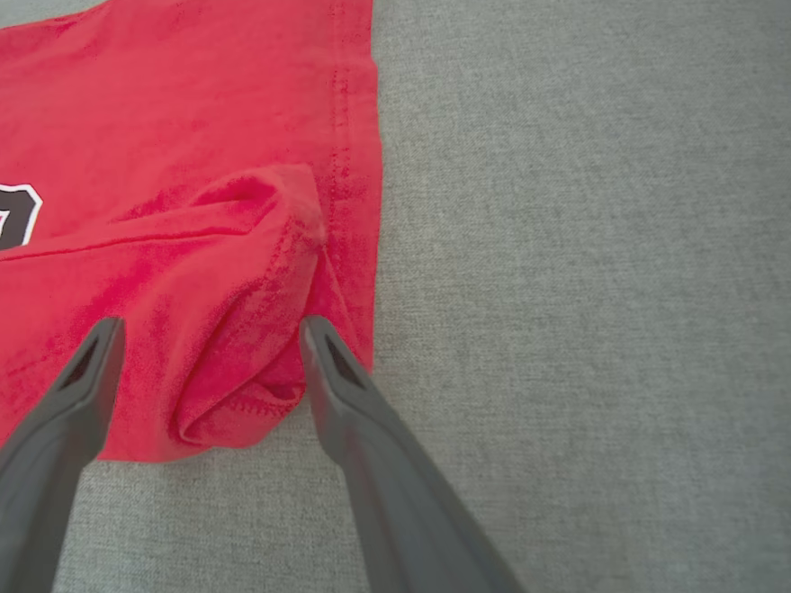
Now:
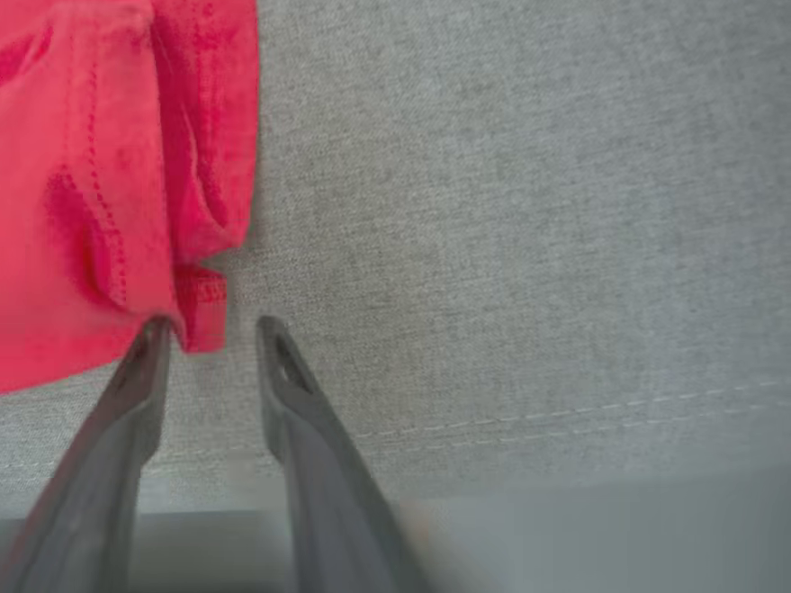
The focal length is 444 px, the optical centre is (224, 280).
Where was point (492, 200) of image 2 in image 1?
out of view
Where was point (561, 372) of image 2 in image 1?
out of view
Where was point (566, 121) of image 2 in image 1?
out of view
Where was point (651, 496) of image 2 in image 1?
out of view
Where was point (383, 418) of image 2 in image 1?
out of view
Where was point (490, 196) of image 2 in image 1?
out of view
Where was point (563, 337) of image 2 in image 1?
out of view
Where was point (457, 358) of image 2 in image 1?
out of view
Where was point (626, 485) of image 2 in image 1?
out of view
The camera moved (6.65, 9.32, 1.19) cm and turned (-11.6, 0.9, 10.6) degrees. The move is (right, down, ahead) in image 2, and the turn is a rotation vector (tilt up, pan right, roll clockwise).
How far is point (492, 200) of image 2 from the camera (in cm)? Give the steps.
Match in image 1: out of view, so can't triangulate
Estimated depth ≈ 10.4 cm
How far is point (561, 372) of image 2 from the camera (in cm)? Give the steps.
Match in image 1: out of view, so can't triangulate
Estimated depth ≈ 10.5 cm
